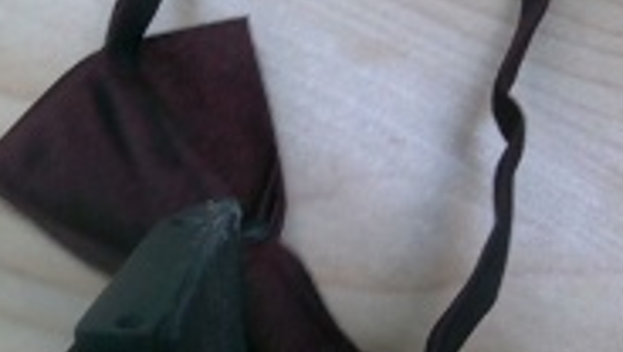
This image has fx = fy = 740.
- How far is the strap at column 512, row 116 from me, looking through this camera? Use a full sentence.
- The strap at column 512, row 116 sits 15 centimetres from the camera.
- Say the depth of pixel column 621, row 228. Use a full sentence.
- Pixel column 621, row 228 appears at a camera distance of 15 centimetres.
- Distance of pixel column 252, row 164 from the lens? Use a full sentence.
- In camera coordinates, pixel column 252, row 164 has a depth of 15 centimetres.
- Can you tell how far pixel column 255, row 93 is from the camera? Use a full sentence.
- The photo places pixel column 255, row 93 at a depth of 15 centimetres.
- Work out how far pixel column 580, row 140 is from the camera's viewpoint. Use a full sentence.
- Pixel column 580, row 140 appears at a camera distance of 15 centimetres.
